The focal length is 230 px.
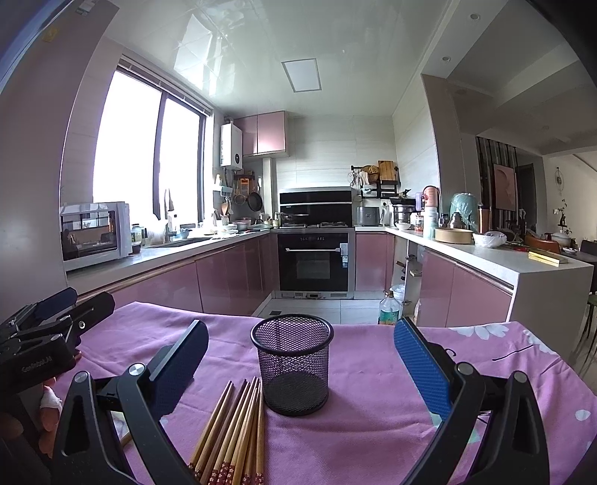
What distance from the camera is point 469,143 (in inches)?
89.40

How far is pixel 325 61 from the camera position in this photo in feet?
4.584

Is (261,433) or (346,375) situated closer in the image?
(261,433)

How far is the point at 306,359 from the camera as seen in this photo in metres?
0.202

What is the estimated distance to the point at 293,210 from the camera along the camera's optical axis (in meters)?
2.744

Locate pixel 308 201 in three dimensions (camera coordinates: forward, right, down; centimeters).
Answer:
(270.5, 9.9, -67.9)

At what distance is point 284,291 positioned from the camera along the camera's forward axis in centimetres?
250.5

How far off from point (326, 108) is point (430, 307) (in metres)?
2.480

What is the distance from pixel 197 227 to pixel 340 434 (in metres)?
2.296

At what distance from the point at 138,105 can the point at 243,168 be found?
1733mm

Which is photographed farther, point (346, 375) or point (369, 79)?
point (369, 79)

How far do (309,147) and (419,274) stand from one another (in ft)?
6.862

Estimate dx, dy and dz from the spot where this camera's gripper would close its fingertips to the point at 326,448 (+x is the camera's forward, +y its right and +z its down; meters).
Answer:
(0.031, 0.024, 0.145)

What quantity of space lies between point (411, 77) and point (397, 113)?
745 millimetres

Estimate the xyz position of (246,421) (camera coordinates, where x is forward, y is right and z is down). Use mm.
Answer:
(193, -57, 174)

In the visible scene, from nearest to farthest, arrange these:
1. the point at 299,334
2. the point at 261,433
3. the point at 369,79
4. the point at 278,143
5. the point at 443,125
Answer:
the point at 261,433 < the point at 299,334 < the point at 443,125 < the point at 369,79 < the point at 278,143

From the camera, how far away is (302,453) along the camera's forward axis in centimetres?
15.7

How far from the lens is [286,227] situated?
95.46 inches

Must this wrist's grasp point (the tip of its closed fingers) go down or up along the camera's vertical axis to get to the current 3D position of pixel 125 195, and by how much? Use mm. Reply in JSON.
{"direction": "up", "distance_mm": 482}

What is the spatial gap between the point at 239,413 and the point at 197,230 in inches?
76.48

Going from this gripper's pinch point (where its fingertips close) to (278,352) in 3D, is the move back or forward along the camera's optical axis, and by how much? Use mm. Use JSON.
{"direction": "forward", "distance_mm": 63}

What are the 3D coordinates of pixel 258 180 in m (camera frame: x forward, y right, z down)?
(2.843, -0.546, -1.015)

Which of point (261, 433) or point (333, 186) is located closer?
point (261, 433)

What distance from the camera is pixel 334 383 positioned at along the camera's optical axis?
262 millimetres

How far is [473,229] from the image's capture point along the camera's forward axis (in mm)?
1177

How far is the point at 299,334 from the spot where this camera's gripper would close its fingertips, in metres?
0.133

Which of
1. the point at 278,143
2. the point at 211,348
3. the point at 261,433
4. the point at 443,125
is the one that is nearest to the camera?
the point at 261,433
